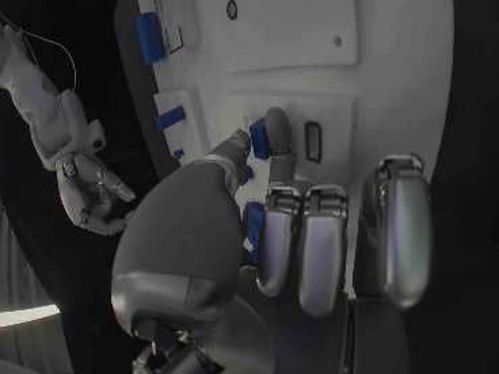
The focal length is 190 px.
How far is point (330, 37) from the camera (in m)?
0.084
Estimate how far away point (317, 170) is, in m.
0.126
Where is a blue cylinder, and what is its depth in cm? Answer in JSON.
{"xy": [147, 26], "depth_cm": 20.5}
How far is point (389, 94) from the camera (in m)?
0.079
